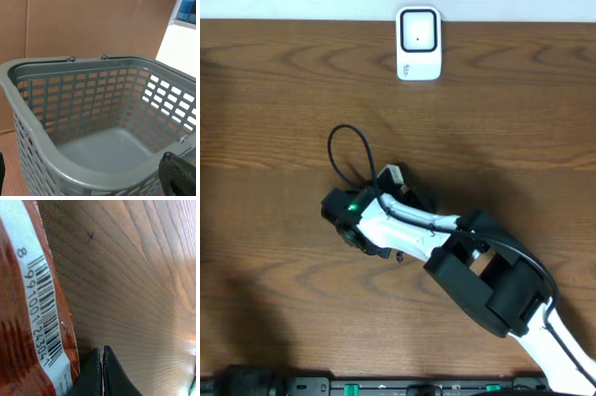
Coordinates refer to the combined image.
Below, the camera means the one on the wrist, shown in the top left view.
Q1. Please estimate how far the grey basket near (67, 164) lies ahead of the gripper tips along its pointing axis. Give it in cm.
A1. 5.9

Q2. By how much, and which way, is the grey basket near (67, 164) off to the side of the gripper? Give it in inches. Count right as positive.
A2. -0.5

